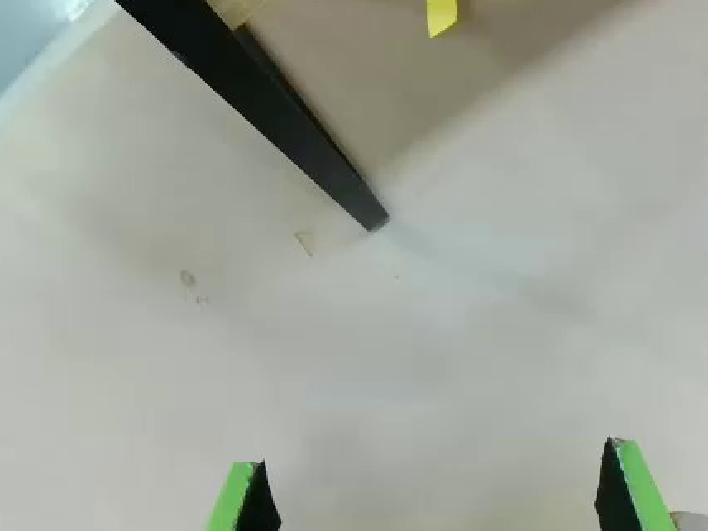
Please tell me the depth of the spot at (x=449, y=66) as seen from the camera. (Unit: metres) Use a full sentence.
From where the picture was taken, the spot at (x=449, y=66) is about 0.261 m away.
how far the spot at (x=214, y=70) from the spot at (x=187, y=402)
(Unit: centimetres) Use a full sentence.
The real-world distance between the spot at (x=214, y=70) and the spot at (x=187, y=402) is approximately 18.3 cm.
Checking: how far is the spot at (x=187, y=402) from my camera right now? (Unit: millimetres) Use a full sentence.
The spot at (x=187, y=402) sits 263 mm from the camera.
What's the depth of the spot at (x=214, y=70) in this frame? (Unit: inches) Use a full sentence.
The range from the camera to the spot at (x=214, y=70) is 4.7 in.
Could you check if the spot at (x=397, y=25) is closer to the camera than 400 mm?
yes
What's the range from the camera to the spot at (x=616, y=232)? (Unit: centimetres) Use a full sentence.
The spot at (x=616, y=232) is at a depth of 23.0 cm.
